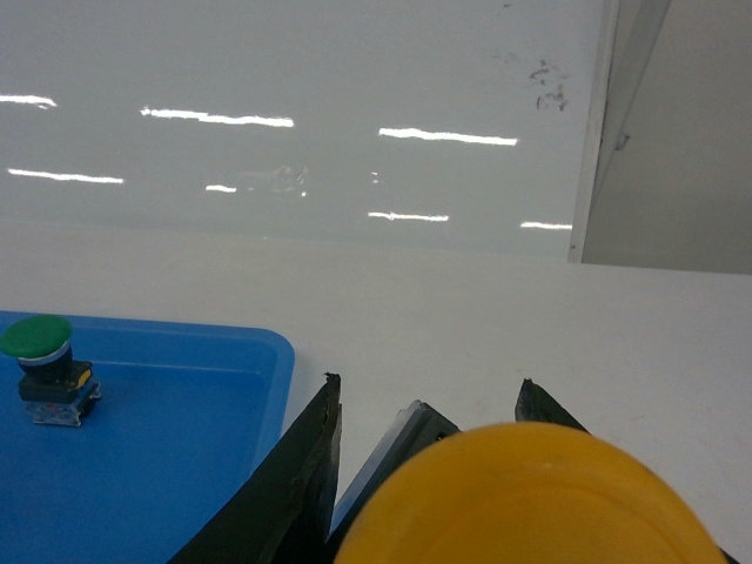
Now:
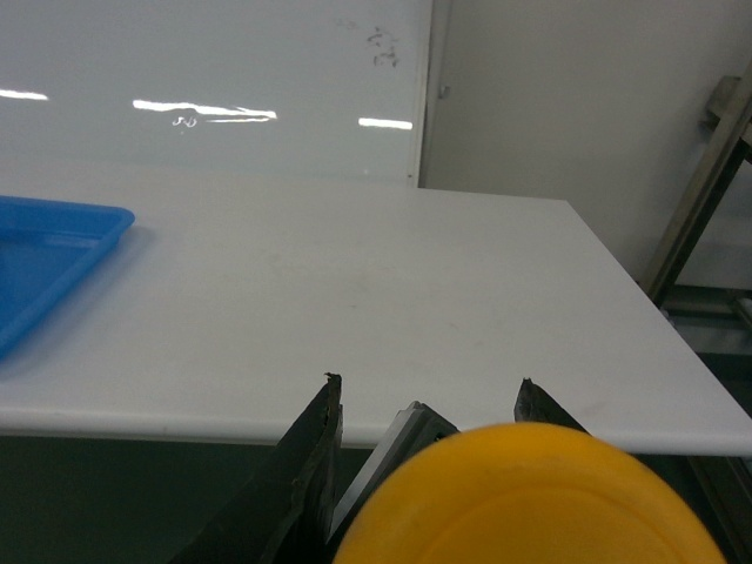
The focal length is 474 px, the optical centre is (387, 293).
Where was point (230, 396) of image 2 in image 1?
out of view
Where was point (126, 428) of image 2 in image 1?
out of view
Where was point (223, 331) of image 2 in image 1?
hidden
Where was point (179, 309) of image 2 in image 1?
hidden
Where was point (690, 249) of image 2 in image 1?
out of view
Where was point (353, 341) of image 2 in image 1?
hidden
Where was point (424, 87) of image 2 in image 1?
[599, 136]
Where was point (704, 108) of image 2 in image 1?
out of view
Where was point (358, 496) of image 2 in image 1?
on the gripper
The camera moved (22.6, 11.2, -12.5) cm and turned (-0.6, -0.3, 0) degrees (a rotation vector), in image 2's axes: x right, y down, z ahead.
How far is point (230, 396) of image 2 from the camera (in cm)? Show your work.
In image 1: out of view, so can't triangulate
Depth ~ 38.5 cm
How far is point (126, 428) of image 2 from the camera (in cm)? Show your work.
In image 1: out of view, so can't triangulate
Depth ~ 35.7 cm
